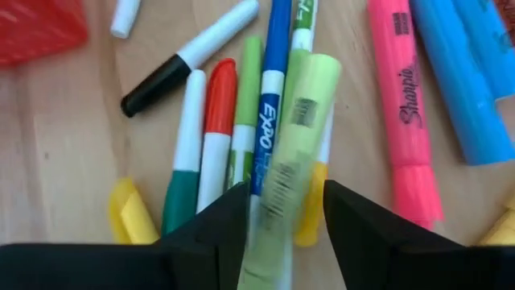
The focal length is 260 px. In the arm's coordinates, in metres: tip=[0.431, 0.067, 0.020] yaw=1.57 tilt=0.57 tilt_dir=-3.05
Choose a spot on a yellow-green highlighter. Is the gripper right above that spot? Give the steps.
Yellow-green highlighter: at (294, 145)
Going straight down, the gripper lands at: (283, 190)
Gap right in the image ~ 0.004 m
Gap up in the image ~ 0.018 m
Image right, in the arm's axes = (cos(yaw), sin(yaw)) = (cos(1.57), sin(1.57)) = (0.001, 1.000)
Image up, in the arm's axes = (-sin(yaw), cos(yaw)) = (-1.000, 0.001)
Move = gap right * image right + gap up * image up = 0.004 * (0.001, 1.000) + 0.018 * (-1.000, 0.001) = (-0.018, 0.004) m
Target = tip + move = (0.431, 0.067) + (-0.018, 0.004) = (0.413, 0.071) m
Distance to move = sqrt((-0.018)**2 + 0.004**2) = 0.018 m
Lined up (within 0.02 m)? 0.018 < 0.02, so yes
